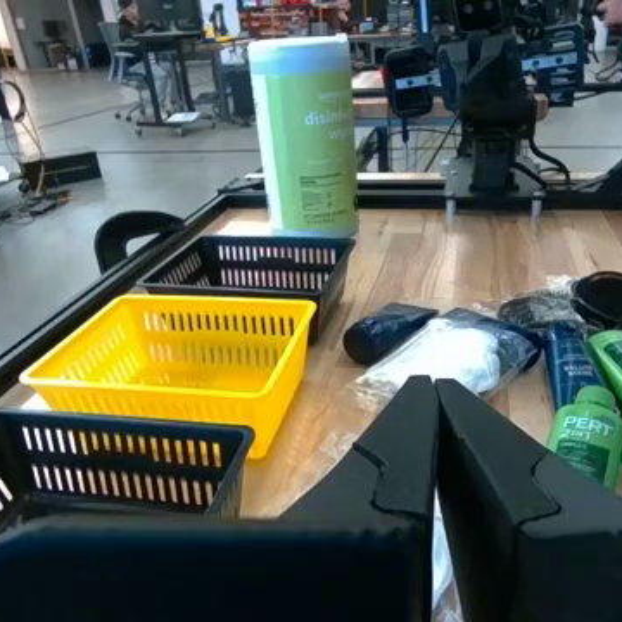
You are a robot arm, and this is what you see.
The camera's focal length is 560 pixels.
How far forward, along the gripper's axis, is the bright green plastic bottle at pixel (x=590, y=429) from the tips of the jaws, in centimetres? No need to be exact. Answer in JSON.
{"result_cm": 17}
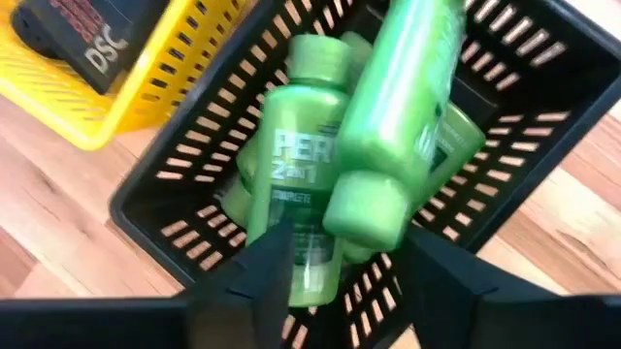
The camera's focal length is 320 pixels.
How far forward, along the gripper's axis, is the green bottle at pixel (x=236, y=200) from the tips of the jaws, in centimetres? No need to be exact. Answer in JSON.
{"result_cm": 3}
